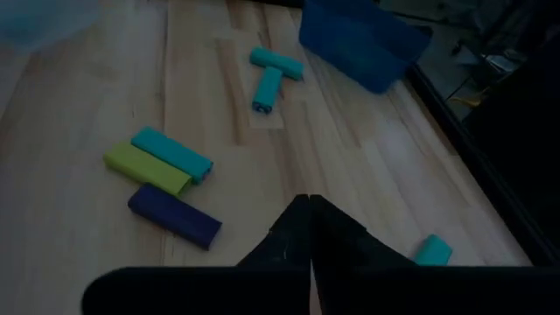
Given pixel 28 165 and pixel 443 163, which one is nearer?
pixel 28 165

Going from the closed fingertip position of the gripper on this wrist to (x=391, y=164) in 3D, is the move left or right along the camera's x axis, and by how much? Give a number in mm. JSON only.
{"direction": "right", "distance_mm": 126}

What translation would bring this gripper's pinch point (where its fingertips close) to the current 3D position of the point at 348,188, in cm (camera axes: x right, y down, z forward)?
(6.3, 1.4, 20.7)

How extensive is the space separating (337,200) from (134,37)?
339mm

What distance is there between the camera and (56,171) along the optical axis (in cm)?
24.5

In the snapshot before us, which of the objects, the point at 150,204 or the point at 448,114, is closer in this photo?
the point at 150,204

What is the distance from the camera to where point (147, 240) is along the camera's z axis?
0.758ft

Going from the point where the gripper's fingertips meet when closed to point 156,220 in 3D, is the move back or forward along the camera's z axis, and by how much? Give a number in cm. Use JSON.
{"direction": "forward", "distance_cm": 12.5}

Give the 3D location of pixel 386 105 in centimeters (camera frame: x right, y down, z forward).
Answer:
(15.8, -8.1, 43.1)

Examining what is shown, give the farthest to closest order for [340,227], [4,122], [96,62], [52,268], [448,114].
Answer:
[448,114]
[96,62]
[4,122]
[52,268]
[340,227]

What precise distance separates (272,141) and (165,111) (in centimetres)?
12.4

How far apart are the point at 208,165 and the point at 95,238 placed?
0.352 feet

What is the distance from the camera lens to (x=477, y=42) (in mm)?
2767

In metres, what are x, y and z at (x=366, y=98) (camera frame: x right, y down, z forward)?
(0.126, -0.091, 0.427)

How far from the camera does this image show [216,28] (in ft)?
1.440

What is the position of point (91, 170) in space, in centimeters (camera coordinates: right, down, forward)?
(-17.2, 1.0, 25.4)

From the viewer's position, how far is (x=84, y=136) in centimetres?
27.2

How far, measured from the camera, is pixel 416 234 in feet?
0.991

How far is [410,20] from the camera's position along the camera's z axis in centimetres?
301.5

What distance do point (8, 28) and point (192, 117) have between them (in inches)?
8.96

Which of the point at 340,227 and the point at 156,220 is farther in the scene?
the point at 156,220

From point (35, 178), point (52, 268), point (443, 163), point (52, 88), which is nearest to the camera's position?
point (52, 268)

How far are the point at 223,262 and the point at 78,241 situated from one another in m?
0.113

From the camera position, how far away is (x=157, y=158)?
26.5 centimetres

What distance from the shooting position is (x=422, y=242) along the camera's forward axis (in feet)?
0.977

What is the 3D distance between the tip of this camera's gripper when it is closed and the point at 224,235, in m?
0.161

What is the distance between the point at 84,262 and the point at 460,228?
14.58 inches
